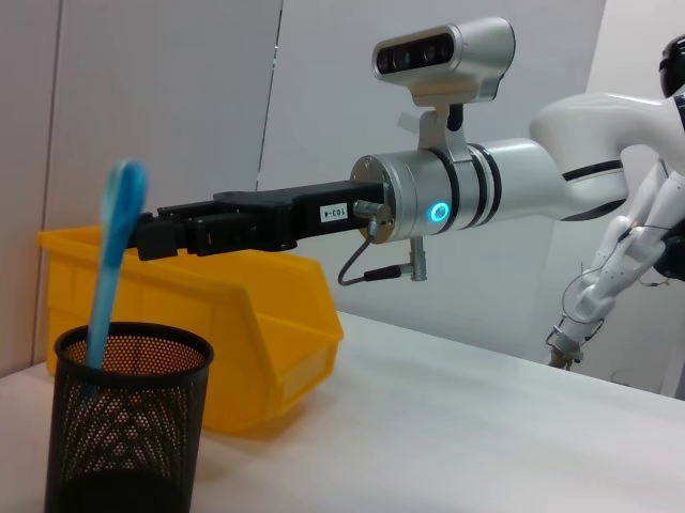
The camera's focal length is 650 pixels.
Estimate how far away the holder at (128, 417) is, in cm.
32.9
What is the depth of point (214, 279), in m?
0.46
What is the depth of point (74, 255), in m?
0.50
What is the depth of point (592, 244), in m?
2.37
